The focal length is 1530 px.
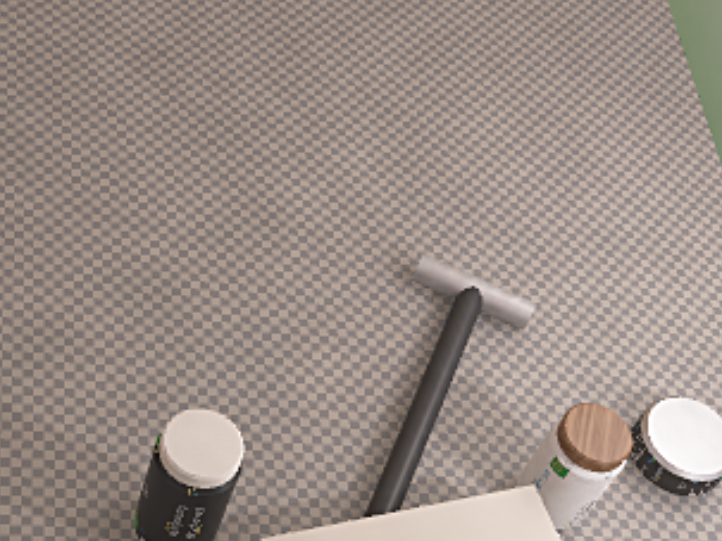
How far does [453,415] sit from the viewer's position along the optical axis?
1324 mm

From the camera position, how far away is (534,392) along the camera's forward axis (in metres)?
1.364

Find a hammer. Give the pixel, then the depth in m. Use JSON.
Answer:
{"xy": [442, 368], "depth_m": 1.320}

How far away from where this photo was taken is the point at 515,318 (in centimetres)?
138.7

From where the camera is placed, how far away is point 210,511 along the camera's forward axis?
1.108 metres

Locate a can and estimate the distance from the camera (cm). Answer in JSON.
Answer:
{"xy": [682, 446], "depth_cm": 132.3}
